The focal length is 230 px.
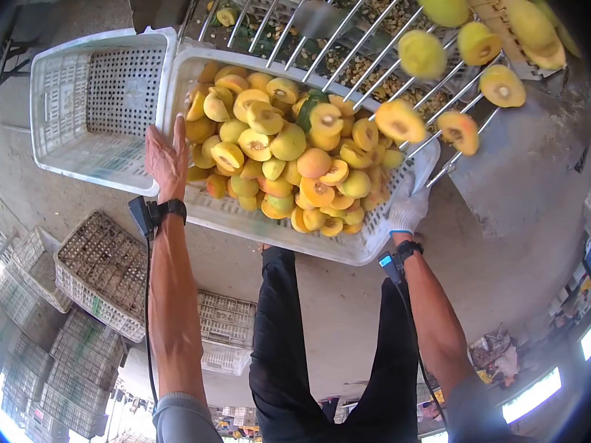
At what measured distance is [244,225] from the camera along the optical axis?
0.494 metres

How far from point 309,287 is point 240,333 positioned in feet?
1.580

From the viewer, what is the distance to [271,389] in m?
0.388

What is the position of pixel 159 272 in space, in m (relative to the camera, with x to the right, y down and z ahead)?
(-0.186, 0.070, 0.267)

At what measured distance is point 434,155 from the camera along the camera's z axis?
1.273 ft

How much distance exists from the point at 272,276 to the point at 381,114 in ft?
1.842

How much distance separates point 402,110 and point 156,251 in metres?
0.370

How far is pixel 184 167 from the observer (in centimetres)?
35.5

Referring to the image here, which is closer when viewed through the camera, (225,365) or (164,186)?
(164,186)

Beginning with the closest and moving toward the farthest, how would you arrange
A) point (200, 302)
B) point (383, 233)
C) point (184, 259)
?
point (184, 259)
point (383, 233)
point (200, 302)

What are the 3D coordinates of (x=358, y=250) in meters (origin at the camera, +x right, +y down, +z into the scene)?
(0.161, 0.074, 0.567)

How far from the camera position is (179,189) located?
1.137ft

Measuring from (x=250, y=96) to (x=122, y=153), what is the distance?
0.453 meters

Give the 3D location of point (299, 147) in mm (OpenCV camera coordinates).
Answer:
(7, -120, 358)

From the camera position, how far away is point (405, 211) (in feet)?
1.384

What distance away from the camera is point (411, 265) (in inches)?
15.07

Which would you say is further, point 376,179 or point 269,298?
point 269,298

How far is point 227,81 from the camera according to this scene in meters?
0.331

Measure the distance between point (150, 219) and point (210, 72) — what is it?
31.5 centimetres

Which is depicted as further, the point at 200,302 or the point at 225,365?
the point at 225,365

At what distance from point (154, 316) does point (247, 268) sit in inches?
28.12

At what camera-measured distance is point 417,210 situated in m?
0.417

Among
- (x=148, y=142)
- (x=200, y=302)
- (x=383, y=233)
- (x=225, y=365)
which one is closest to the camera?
(x=148, y=142)
